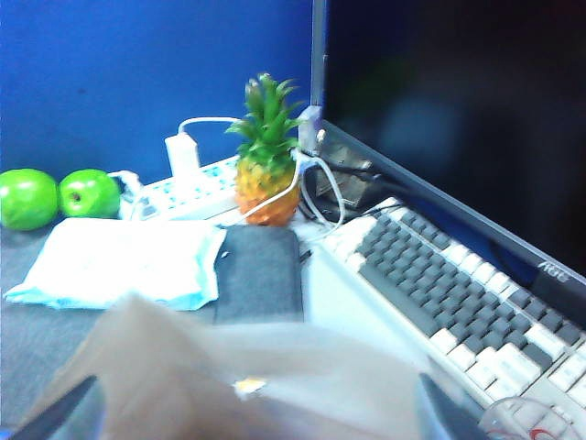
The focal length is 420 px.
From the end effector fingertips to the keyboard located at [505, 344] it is 424 millimeters.
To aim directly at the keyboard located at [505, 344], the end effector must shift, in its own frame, down.
